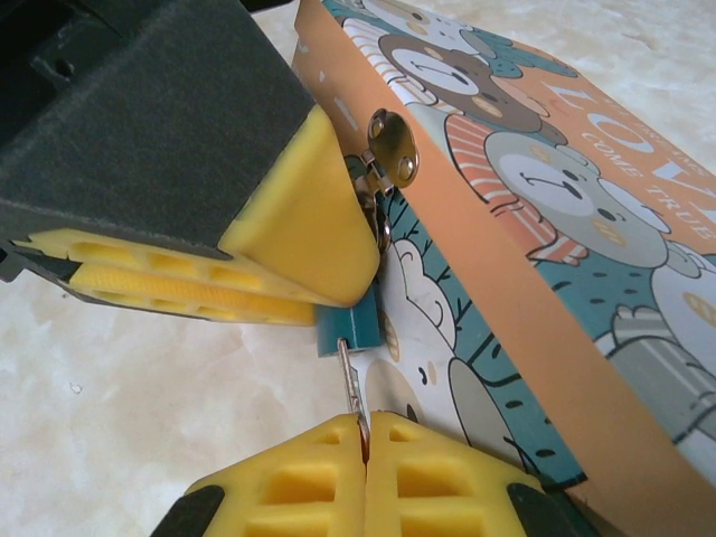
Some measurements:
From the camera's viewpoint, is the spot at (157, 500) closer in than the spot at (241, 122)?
no
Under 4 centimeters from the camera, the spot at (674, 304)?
no
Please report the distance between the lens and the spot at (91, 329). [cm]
roughly 21.5 centimeters
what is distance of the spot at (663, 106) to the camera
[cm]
roughly 27.3 centimeters
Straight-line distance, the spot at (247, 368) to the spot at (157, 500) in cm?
roughly 6.0 centimeters
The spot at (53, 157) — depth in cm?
roughly 6.3 centimeters
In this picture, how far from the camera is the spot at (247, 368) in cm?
roughly 19.5 centimeters
